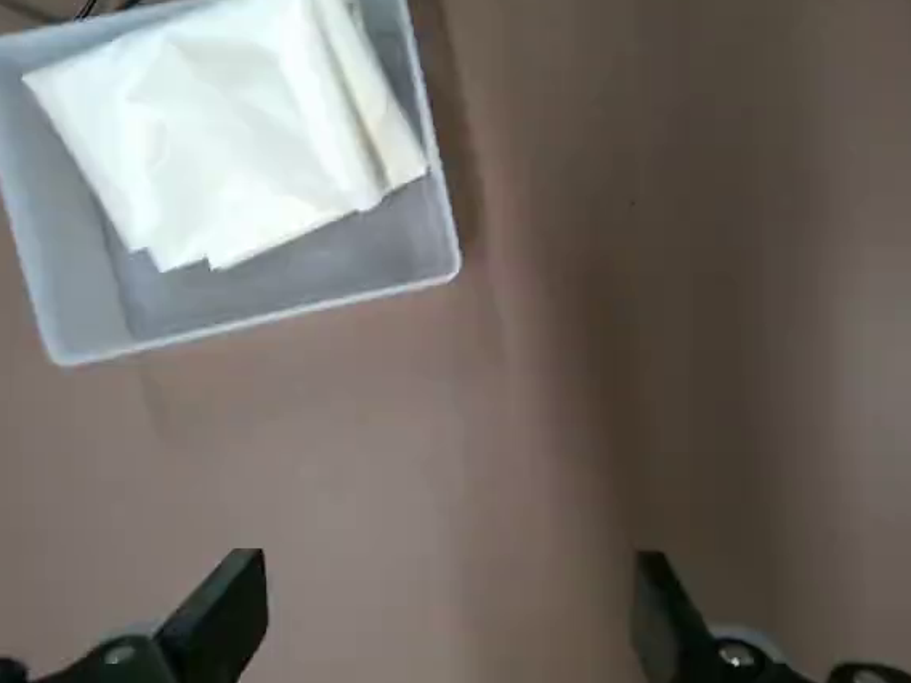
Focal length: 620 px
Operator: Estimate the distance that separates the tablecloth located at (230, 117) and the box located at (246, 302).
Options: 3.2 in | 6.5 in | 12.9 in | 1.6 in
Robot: 6.5 in
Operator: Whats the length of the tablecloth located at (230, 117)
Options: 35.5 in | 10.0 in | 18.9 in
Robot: 10.0 in
